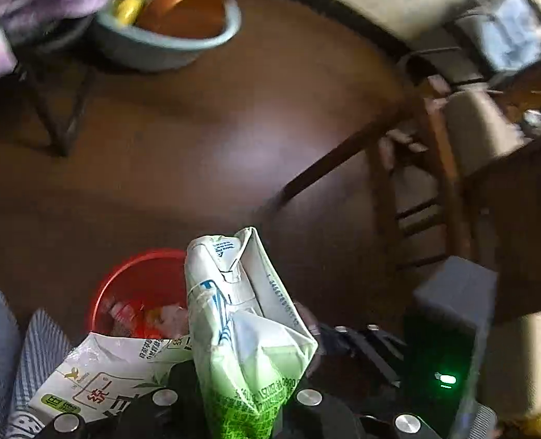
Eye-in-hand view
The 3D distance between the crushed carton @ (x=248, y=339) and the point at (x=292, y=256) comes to 65.6 cm.
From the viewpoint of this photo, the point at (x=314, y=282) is 73.4 cm away.
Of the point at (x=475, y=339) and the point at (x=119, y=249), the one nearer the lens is the point at (x=475, y=339).
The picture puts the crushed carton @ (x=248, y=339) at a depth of 7.6 cm.
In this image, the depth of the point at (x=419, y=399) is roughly 9.7 cm.
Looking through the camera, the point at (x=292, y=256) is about 72.8 cm away.
